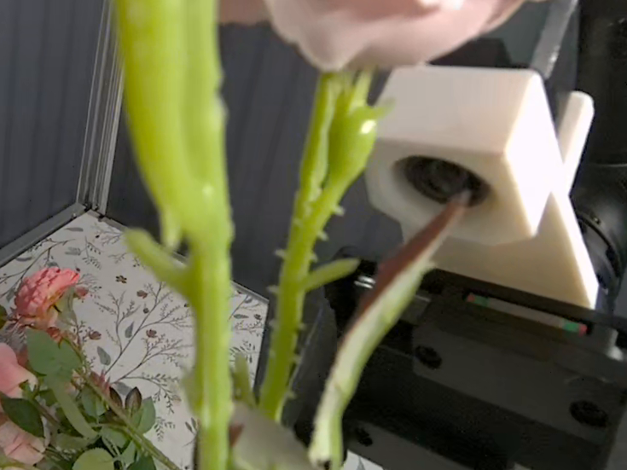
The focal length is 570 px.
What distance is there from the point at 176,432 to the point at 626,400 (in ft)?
1.804

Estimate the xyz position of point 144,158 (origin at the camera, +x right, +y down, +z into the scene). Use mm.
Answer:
(-19, -8, 60)

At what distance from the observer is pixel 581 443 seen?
175 mm

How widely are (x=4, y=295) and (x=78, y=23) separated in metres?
0.364

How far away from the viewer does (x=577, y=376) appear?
0.531 ft

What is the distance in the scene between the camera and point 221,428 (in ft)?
0.267

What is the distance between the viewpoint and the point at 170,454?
606 millimetres

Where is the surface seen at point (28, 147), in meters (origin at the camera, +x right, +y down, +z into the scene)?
(-0.402, -0.116, 0.745)

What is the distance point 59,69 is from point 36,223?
0.241 m

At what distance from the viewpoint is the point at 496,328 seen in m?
0.173

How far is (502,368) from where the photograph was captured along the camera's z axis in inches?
6.72

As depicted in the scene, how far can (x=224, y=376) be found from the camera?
0.080m

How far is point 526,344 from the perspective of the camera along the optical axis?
168 millimetres

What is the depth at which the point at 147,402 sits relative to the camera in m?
0.625

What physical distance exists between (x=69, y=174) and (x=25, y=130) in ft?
0.531

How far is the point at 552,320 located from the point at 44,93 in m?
0.740

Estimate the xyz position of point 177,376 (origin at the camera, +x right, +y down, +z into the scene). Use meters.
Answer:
(-0.171, 0.163, 0.695)

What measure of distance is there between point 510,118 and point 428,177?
22 mm
